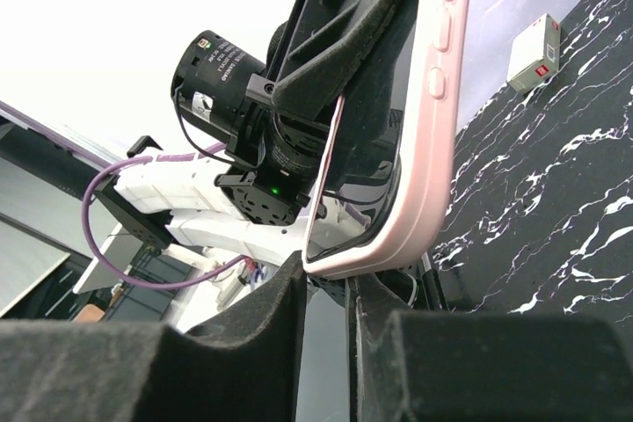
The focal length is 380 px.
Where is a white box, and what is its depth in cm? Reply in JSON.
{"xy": [535, 57], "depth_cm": 48.6}
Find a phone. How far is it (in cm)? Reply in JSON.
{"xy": [403, 210], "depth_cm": 6.8}
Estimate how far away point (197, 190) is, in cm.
37.6
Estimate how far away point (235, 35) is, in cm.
59.9
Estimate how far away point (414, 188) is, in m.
0.068
